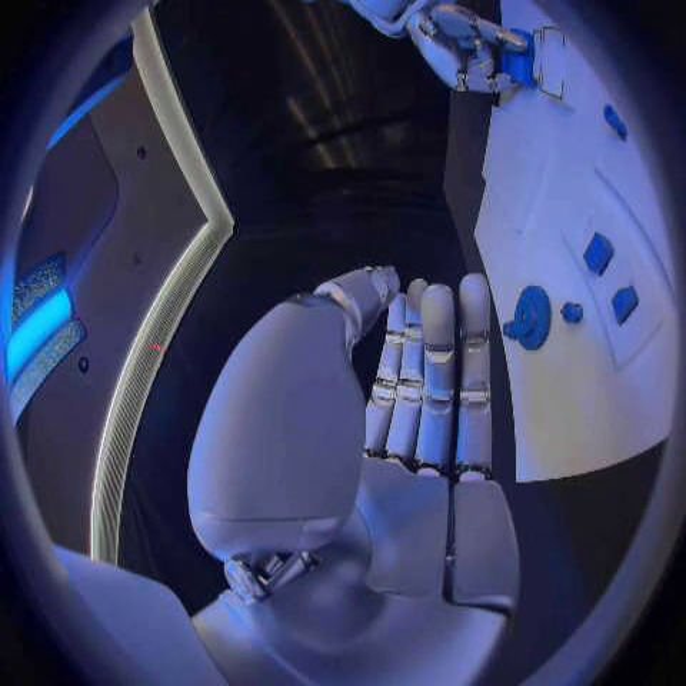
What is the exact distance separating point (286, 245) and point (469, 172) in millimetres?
1114

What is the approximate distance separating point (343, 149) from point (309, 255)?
0.560 m

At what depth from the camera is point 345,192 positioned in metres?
1.117

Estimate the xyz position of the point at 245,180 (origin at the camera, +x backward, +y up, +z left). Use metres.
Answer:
(-1.286, 1.079, 0.843)

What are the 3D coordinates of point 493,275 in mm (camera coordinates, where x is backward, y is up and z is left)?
(-267, 91, -252)

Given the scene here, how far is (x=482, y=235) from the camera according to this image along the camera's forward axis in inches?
11.80

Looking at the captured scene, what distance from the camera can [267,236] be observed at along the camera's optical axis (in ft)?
4.266

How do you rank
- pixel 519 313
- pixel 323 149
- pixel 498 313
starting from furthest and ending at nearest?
pixel 323 149
pixel 498 313
pixel 519 313

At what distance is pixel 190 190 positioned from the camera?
1.195m

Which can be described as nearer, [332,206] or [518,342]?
[518,342]

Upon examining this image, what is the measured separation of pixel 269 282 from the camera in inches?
42.40

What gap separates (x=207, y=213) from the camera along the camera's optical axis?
134.4 centimetres

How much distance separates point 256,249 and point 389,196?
95.8 centimetres

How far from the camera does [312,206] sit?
4.167 feet

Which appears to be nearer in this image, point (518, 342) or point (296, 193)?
point (518, 342)

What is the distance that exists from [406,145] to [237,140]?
1127mm

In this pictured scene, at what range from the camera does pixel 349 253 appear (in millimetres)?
995

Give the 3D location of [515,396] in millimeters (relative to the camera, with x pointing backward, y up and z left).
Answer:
(-205, -61, -236)

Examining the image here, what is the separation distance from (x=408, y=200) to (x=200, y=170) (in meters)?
1.836

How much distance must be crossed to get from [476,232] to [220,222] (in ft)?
6.379

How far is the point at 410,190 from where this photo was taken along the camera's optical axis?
0.954 m

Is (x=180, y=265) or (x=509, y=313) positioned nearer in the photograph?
(x=509, y=313)

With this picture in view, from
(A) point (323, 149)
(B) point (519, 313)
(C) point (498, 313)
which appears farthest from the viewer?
(A) point (323, 149)
